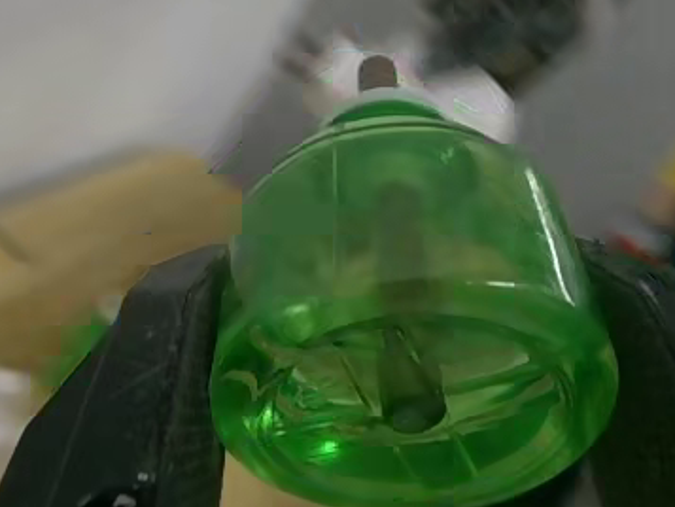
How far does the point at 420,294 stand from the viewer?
0.069 m

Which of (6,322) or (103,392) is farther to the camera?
(6,322)

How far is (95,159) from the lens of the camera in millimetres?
465

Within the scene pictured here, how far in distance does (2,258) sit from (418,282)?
35.4 centimetres

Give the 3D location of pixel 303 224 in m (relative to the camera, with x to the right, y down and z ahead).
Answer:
(-0.004, -0.003, 0.079)

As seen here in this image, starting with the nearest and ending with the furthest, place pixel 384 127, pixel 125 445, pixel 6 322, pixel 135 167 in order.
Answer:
1. pixel 125 445
2. pixel 384 127
3. pixel 6 322
4. pixel 135 167

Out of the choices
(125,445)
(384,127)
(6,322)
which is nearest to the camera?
(125,445)

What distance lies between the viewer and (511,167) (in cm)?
8.6

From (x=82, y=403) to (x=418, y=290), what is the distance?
0.102 feet

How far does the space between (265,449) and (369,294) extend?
26mm

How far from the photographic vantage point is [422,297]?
0.069m

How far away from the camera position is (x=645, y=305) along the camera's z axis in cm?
7.3

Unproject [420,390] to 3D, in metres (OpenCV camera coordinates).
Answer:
(0.008, 0.014, 0.078)

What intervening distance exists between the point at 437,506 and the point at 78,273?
34.0 centimetres

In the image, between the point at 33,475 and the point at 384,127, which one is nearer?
the point at 33,475

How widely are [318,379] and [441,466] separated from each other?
0.065 ft

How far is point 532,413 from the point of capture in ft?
0.269

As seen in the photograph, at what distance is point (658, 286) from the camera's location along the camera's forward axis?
0.075 m

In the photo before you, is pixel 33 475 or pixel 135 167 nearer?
pixel 33 475

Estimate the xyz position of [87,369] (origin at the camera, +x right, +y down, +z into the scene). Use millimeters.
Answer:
(-23, 10, 68)

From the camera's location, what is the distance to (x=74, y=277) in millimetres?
391

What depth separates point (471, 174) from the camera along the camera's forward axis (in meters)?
0.082

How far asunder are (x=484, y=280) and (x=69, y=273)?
0.357 metres
